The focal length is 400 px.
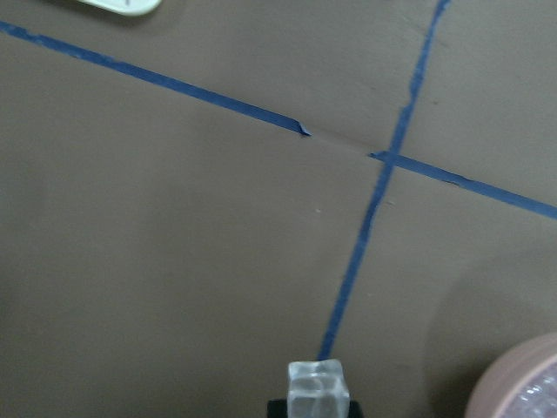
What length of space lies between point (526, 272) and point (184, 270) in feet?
0.990

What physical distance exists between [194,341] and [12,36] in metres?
0.327

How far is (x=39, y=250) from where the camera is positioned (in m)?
0.372

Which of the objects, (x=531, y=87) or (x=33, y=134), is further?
(x=33, y=134)

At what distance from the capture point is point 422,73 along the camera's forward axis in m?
0.351

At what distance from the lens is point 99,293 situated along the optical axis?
36.9cm

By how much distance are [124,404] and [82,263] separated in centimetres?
13.6

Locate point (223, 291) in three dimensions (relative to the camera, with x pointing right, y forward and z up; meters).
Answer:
(-0.051, 0.364, -0.075)

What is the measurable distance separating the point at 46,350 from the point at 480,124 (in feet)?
1.450

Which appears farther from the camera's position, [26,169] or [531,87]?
[26,169]

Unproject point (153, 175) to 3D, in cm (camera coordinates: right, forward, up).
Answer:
(-11.4, 36.5, 2.9)

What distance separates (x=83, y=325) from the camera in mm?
371

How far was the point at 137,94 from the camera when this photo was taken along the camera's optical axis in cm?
36.4

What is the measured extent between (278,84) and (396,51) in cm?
10.7

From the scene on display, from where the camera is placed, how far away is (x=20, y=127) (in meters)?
0.370

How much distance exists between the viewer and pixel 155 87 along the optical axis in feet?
1.192

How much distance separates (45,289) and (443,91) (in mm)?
401

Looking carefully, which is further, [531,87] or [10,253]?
[10,253]

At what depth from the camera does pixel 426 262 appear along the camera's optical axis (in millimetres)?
353

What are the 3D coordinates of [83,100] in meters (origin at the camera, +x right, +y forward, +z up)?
(-0.178, 0.367, 0.098)

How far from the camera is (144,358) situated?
14.50 inches
